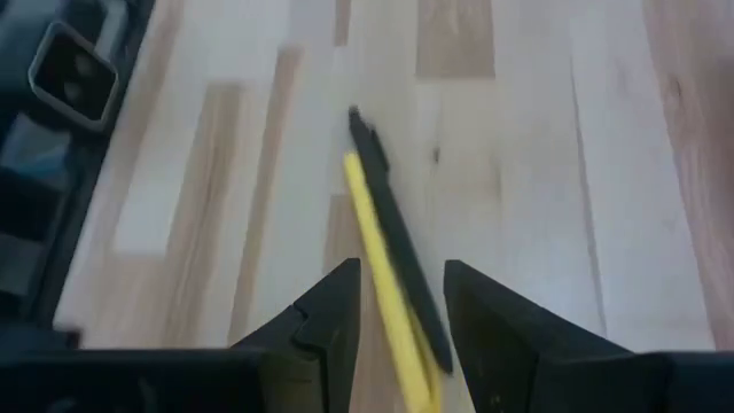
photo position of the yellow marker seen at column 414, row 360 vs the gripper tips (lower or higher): lower
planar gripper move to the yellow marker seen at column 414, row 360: right by 0.009 m and down by 0.062 m
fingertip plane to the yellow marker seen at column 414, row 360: 0.033 m
